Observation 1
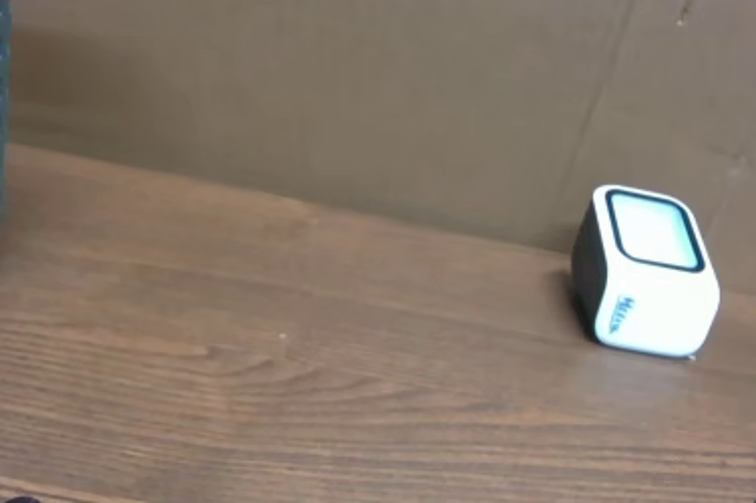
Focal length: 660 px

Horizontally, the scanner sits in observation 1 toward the right.
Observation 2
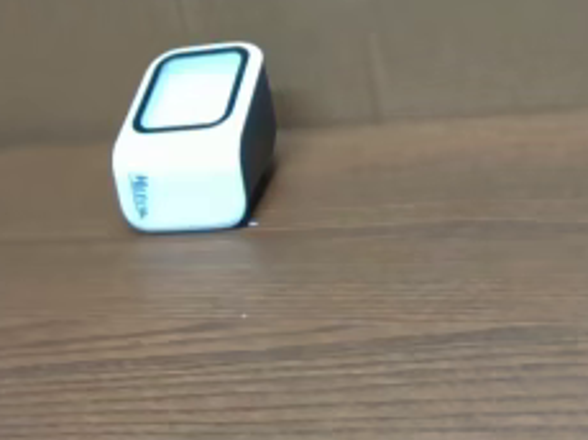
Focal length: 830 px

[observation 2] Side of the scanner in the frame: left.
